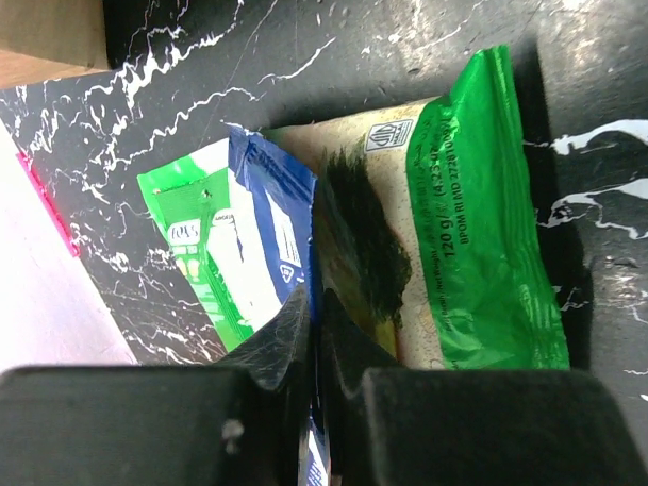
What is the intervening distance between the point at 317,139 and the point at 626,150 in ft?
0.321

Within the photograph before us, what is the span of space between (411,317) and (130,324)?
54.3 cm

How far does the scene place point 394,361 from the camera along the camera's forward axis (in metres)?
0.081

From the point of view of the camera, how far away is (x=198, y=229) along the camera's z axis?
268 mm

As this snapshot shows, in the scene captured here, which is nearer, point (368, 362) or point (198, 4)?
point (368, 362)

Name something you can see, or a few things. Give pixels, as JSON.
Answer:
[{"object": "blue-and-white packet", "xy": [261, 236]}]

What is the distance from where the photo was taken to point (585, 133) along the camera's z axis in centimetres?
12.4

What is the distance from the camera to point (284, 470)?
6.7cm

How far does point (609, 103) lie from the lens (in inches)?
4.61

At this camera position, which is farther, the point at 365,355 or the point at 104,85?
the point at 104,85

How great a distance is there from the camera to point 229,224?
0.787 ft

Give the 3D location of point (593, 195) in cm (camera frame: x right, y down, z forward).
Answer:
(8.5, -1.5, 13.0)

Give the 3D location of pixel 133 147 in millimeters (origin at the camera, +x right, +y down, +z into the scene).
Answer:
(-149, -75, 325)

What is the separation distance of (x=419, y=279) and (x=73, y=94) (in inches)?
14.21

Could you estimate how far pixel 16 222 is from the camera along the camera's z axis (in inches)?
22.50

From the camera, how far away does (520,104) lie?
0.132 metres

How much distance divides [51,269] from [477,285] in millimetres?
648

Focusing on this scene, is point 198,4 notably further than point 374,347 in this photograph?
Yes
